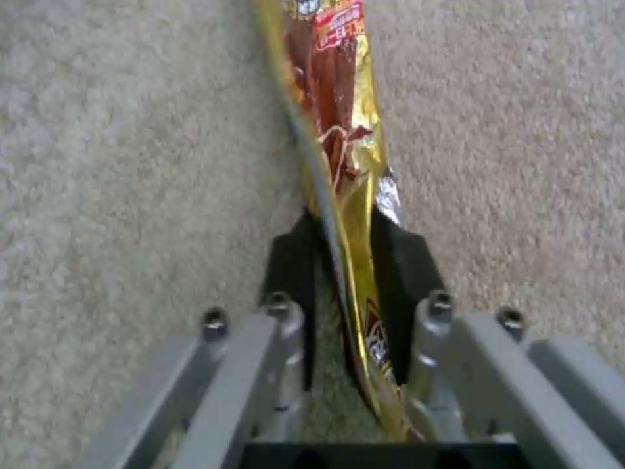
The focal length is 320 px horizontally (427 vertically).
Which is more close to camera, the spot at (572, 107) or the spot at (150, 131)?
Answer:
spot at (150, 131)
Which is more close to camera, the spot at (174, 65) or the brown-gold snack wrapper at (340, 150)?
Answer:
brown-gold snack wrapper at (340, 150)
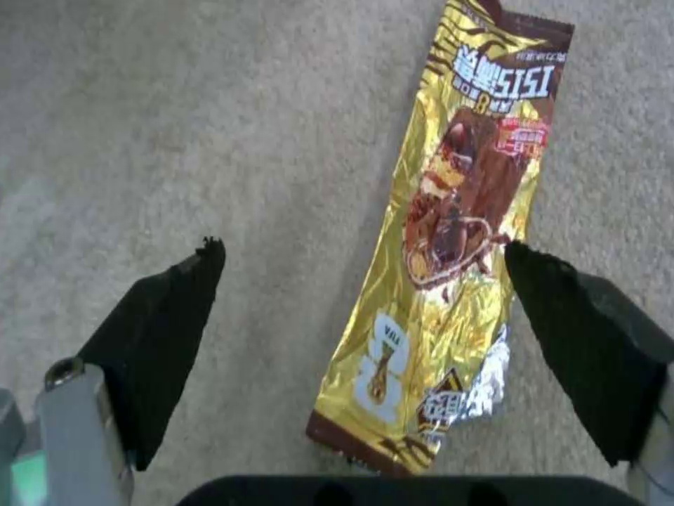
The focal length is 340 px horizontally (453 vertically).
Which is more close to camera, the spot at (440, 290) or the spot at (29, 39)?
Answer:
spot at (440, 290)
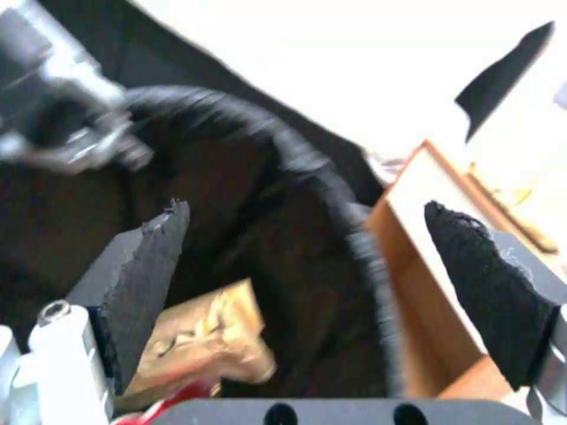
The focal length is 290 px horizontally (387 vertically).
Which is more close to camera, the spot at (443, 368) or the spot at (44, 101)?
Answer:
spot at (44, 101)
